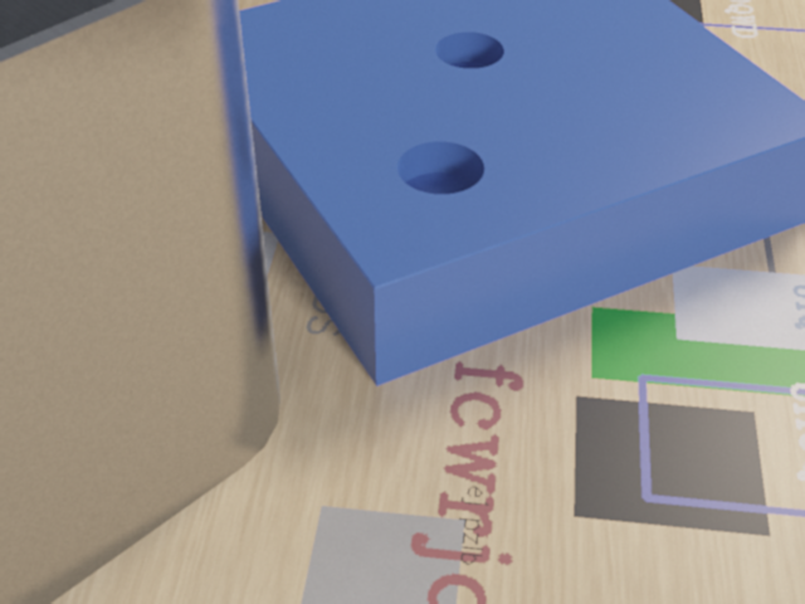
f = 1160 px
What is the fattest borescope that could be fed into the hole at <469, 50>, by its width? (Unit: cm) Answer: 2.4 centimeters
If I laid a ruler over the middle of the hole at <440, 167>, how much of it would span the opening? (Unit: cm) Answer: 2.6 centimeters
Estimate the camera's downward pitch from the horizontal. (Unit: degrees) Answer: 44°
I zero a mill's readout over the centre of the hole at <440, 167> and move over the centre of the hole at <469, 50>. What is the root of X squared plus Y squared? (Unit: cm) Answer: 6.7 centimeters
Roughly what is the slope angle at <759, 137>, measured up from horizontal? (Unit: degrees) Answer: 0°
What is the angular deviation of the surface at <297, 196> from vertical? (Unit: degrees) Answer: 1°
